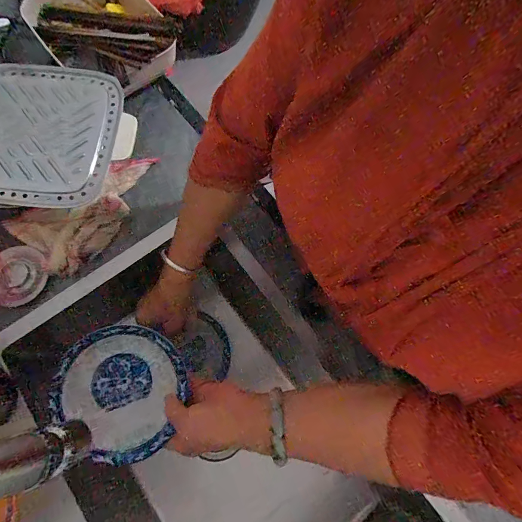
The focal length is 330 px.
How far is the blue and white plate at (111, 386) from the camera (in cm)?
40.4
